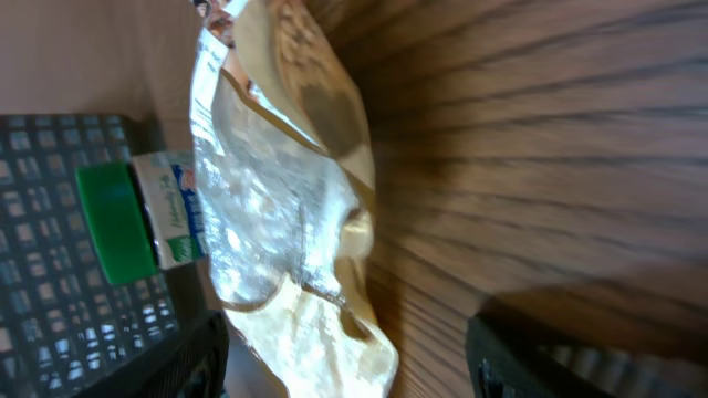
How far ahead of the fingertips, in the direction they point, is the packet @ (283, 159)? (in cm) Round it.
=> 4
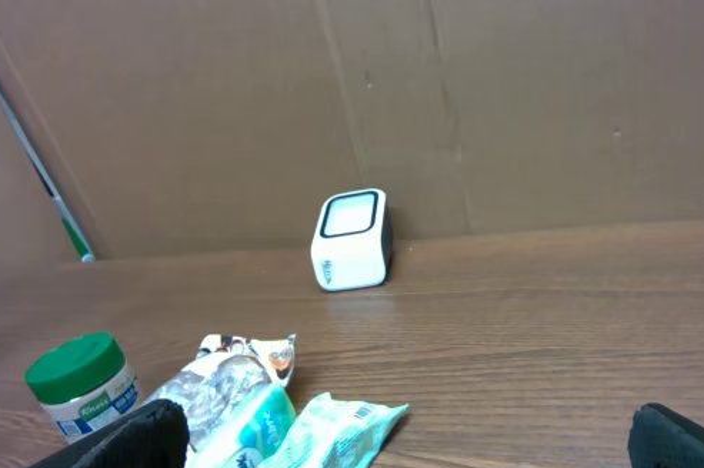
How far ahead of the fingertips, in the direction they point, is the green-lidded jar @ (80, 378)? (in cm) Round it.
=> 22
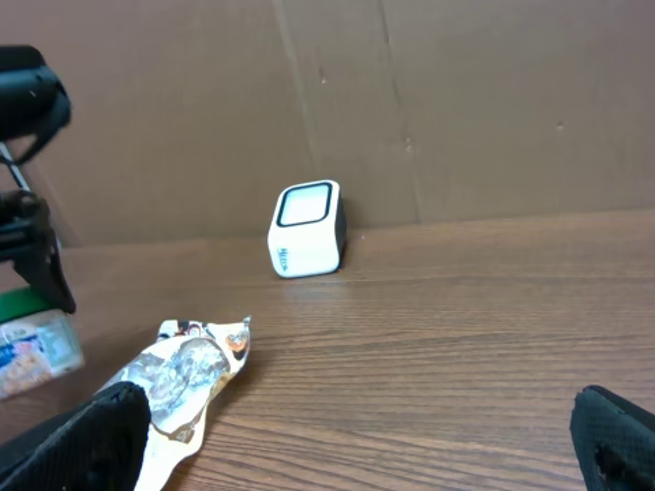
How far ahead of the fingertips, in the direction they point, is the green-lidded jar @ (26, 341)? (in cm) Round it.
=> 20
